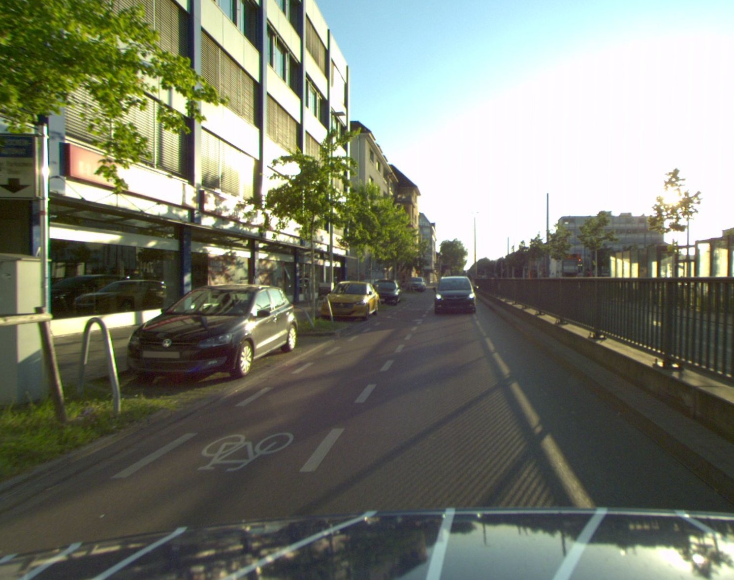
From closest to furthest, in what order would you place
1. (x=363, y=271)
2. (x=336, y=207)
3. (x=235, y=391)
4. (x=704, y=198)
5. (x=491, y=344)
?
(x=235, y=391) < (x=491, y=344) < (x=336, y=207) < (x=704, y=198) < (x=363, y=271)

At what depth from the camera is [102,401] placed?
6702 millimetres

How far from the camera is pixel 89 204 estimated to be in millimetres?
11784

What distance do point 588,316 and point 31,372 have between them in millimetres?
7291

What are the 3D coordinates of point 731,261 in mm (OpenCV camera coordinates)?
(13869, -1080, 14808)

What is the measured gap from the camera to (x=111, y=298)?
625 inches

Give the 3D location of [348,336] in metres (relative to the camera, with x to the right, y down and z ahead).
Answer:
(-0.43, 1.38, 13.83)

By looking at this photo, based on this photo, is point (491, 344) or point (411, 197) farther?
point (411, 197)

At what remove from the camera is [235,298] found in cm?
862

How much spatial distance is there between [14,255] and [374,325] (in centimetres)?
979

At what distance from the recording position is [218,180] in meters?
17.3

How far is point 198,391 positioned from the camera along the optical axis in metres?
7.46

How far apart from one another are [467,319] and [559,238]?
964 inches

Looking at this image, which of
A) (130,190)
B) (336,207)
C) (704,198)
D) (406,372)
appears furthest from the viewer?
(704,198)

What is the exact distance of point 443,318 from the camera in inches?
691

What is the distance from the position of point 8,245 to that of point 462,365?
9.57 metres

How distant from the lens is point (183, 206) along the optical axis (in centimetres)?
1492

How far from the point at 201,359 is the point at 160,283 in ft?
31.6

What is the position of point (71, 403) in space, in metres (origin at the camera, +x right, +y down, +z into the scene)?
(-3.33, 1.32, 5.99)

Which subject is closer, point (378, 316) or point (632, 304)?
point (632, 304)

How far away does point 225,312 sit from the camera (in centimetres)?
1014

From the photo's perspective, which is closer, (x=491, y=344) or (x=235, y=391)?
(x=235, y=391)

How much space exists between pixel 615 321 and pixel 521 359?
280 cm
